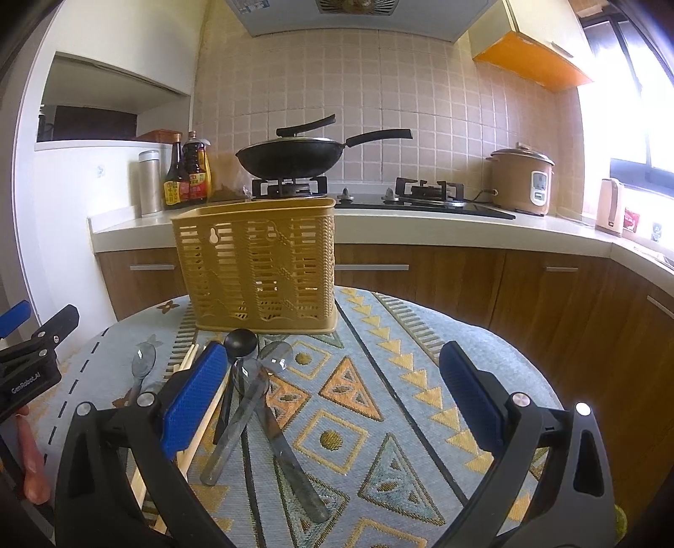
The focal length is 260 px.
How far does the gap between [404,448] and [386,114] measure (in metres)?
1.05

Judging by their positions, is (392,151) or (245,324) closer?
(245,324)

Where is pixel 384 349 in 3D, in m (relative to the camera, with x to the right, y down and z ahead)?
(0.053, 0.080, 0.269)

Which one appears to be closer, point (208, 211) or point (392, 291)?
point (208, 211)

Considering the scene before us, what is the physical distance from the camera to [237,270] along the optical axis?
0.27m

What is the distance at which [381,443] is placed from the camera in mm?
165

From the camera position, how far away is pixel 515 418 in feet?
0.18

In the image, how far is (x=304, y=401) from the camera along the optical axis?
20.6cm

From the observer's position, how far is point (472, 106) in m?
0.82

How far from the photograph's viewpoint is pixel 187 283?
28.0 centimetres

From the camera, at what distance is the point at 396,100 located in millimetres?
842

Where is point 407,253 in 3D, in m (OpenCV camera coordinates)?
(0.134, -0.041, 0.464)

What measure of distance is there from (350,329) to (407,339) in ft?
0.22

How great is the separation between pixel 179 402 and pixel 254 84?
1.15 m

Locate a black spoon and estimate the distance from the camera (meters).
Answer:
[240,342], 0.263 meters

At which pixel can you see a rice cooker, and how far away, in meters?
[522,179], 0.706 meters

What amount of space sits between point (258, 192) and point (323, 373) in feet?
2.12

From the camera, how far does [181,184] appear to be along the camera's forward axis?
73.8cm

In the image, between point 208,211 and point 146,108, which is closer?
point 208,211
